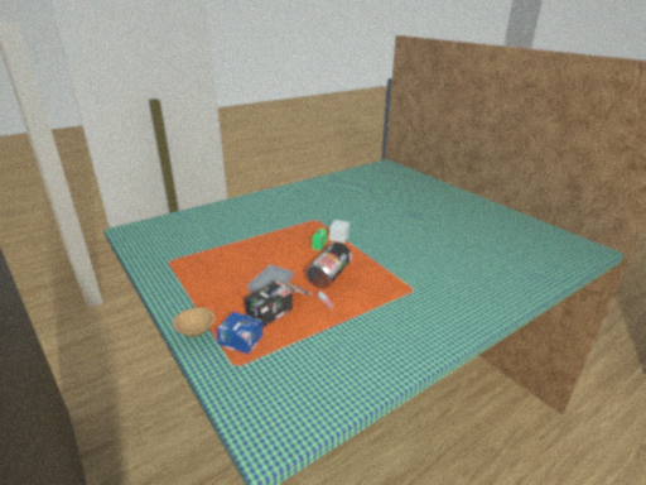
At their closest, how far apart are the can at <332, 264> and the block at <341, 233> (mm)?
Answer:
105
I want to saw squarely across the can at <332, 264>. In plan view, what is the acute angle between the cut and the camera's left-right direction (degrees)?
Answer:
26
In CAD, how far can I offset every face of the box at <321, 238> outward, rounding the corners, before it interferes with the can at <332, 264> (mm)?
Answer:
57
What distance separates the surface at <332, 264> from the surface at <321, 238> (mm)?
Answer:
166
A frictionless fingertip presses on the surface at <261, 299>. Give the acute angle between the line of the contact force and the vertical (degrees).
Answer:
1
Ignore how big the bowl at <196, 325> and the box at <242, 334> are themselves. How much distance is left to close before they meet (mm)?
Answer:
23
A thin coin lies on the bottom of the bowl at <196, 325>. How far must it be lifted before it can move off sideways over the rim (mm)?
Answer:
23
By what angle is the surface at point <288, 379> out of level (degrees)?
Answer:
0
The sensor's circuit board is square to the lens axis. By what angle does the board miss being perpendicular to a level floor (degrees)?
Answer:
30
